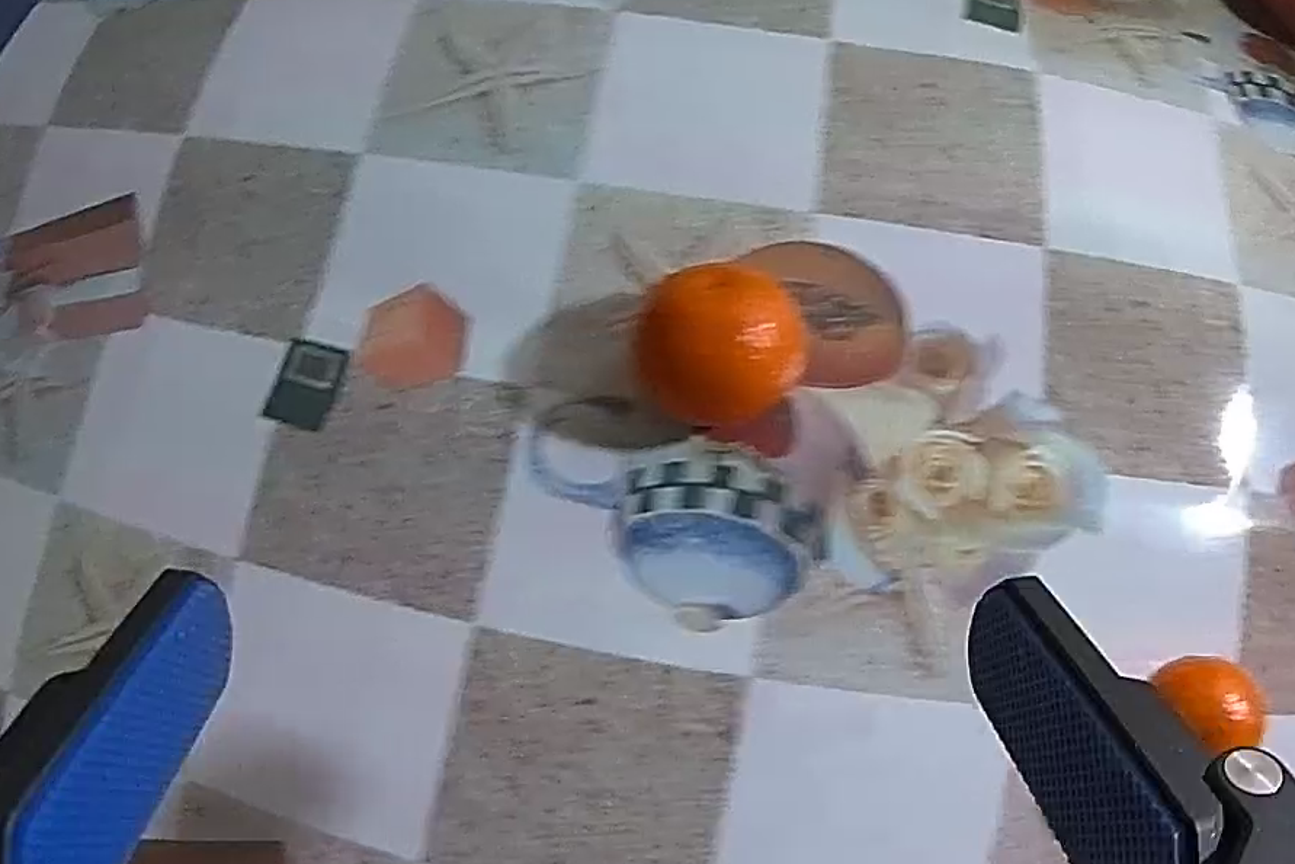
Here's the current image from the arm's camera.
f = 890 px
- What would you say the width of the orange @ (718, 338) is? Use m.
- My estimate is 0.040 metres.
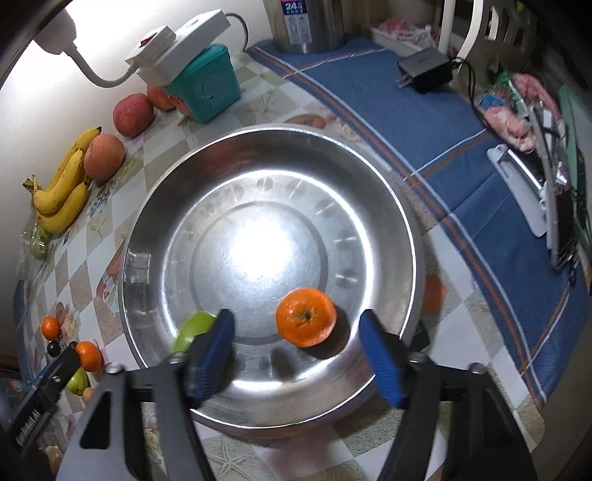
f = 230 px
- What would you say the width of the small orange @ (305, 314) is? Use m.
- My estimate is 0.036 metres.
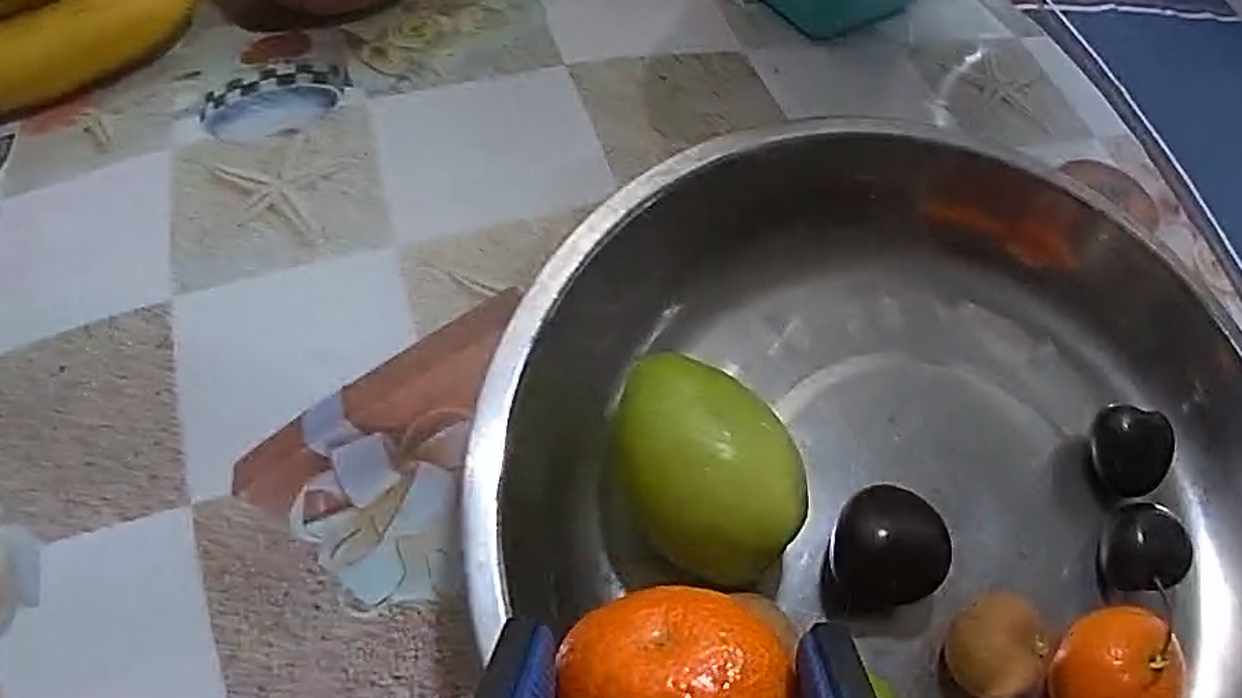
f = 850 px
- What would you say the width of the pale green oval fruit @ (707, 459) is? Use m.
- My estimate is 0.047 metres.
